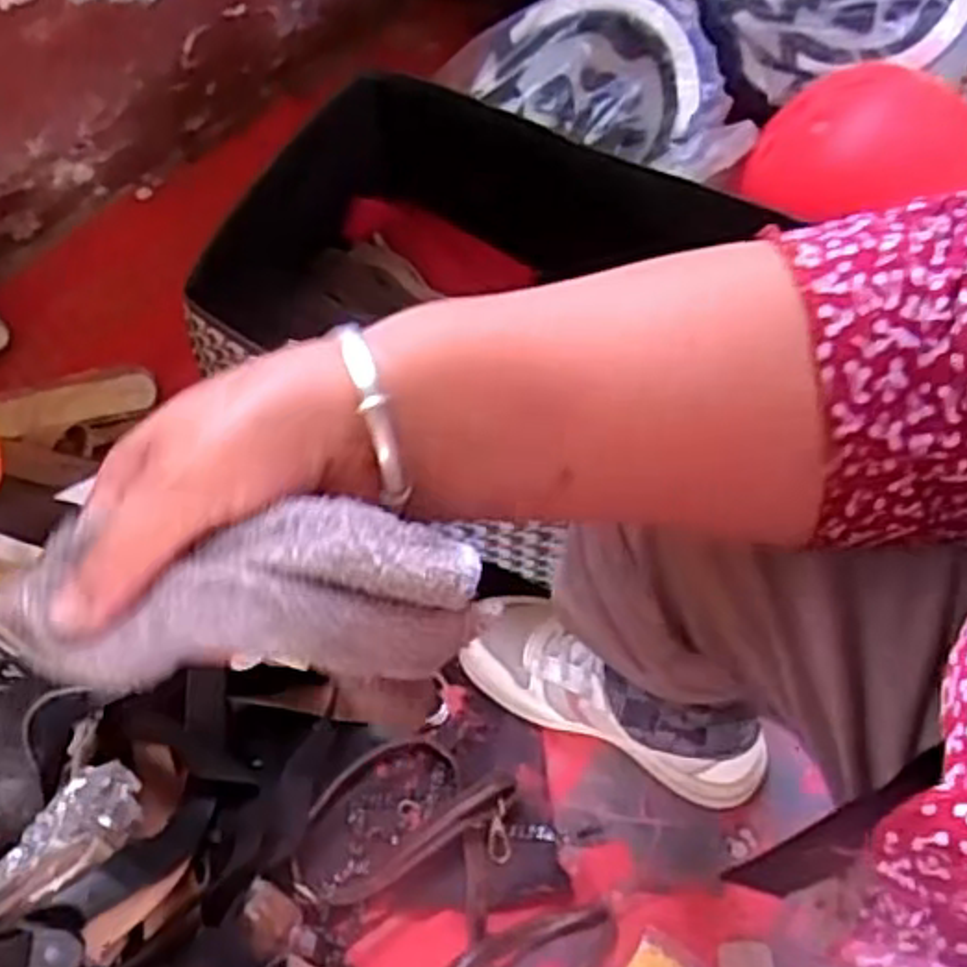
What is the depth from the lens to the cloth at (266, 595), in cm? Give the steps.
Edge pixels: (0, 607), (478, 583)
True size across the view ≈ 13.9 cm
Apparent size = √((478 − 0)² + (607 − 583)²) = 479 px
Focal length ≈ 1080 px
Depth = focal length × true size ÷ apparent size = 1080 × 13.9 ÷ 479 = 31.3 cm
